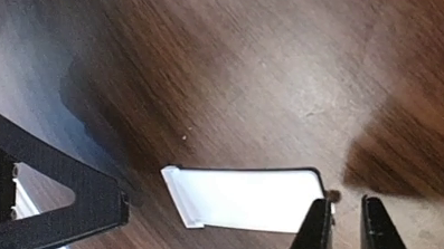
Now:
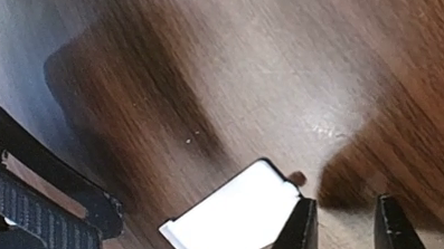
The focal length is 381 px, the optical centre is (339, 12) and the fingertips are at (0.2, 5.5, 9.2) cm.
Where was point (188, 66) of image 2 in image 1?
[175, 69]
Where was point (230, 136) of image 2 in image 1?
[218, 128]
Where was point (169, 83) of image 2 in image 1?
[161, 86]
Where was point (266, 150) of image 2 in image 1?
[249, 135]
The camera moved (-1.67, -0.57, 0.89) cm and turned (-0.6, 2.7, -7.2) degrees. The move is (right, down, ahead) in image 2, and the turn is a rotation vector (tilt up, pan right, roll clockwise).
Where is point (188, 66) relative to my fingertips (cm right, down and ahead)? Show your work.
Match in image 1: (175, 69)
Lens distortion: too large to triangulate
Depth ≈ 10.3 cm
Right of the camera ≈ -4.4 cm
Down from the camera ≈ 1.6 cm
From the fingertips = (right, down, depth) − fingertips = (-4.4, 1.6, 10.3) − (0.2, 5.5, 9.2) = (-4.6, -3.9, 1.1) cm
Would closing now pinch that exact spot? no
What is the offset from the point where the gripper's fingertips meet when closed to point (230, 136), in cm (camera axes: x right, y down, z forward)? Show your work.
Match in image 1: (218, 128)
Lens distortion: too large to triangulate
Depth ≈ 10.2 cm
Right of the camera ≈ -3.1 cm
Down from the camera ≈ 3.6 cm
From the fingertips = (right, down, depth) − fingertips = (-3.1, 3.6, 10.2) − (0.2, 5.5, 9.2) = (-3.3, -1.9, 1.0) cm
Would closing now pinch that exact spot? no
